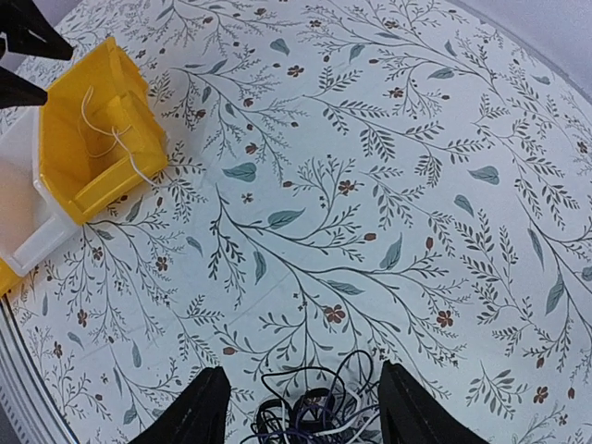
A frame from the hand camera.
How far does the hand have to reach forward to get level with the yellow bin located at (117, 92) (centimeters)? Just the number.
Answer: 20.9
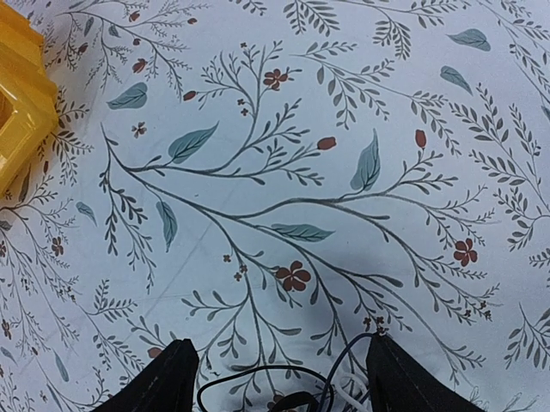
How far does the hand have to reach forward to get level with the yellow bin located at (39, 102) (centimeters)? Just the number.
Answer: 10.0
